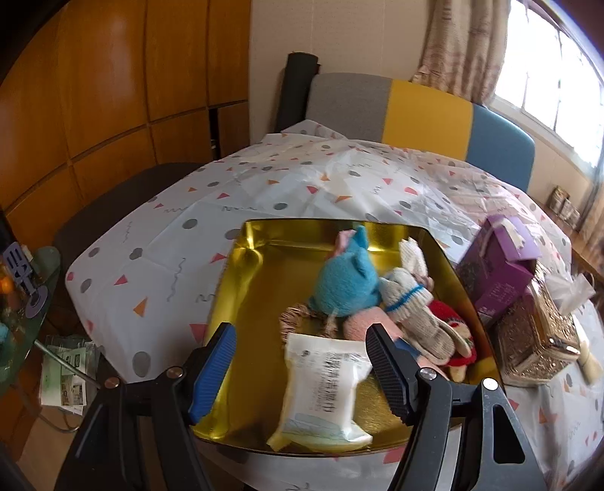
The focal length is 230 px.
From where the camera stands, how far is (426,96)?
0.69 meters

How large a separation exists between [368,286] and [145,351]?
255mm

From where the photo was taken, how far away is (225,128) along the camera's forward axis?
1.11 meters

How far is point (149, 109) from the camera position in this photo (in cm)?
64.6

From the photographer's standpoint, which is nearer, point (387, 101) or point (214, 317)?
point (214, 317)

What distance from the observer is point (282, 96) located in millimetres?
999

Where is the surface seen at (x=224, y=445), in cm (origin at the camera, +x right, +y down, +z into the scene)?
(-5.3, 12.6, 11.9)

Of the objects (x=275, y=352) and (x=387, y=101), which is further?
(x=387, y=101)

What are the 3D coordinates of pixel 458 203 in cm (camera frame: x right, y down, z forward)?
(49.4, -18.8, 58.3)

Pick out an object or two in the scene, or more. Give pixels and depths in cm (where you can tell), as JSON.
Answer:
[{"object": "ornate gold tissue box", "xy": [536, 340]}, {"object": "purple box", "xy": [498, 272], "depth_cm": 18.8}, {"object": "gold tray", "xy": [260, 302], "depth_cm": 27.5}, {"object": "blue plush toy", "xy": [345, 283], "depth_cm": 20.4}]

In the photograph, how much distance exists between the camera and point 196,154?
101.5 centimetres

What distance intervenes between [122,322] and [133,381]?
89 millimetres

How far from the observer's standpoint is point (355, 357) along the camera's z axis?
0.19m

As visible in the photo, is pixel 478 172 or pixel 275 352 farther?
pixel 478 172

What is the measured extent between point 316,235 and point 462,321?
0.23 meters

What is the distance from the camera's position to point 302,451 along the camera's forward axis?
0.15 metres

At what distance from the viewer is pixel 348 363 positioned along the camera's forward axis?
0.18m

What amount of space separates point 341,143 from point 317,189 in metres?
0.40
